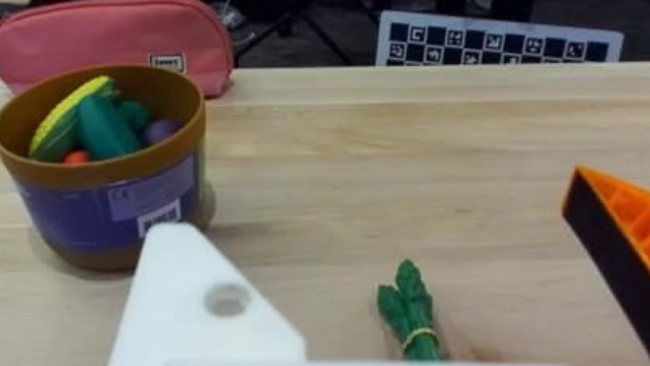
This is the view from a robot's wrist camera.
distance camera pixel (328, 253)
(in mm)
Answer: Depth: 418mm.
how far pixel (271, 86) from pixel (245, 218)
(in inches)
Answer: Somewhere around 8in.
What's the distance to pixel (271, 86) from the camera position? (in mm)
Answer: Roughly 616mm.
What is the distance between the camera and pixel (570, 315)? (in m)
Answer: 0.38m.
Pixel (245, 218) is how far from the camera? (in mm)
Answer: Around 447mm.
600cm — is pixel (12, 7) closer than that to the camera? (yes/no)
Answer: Yes.
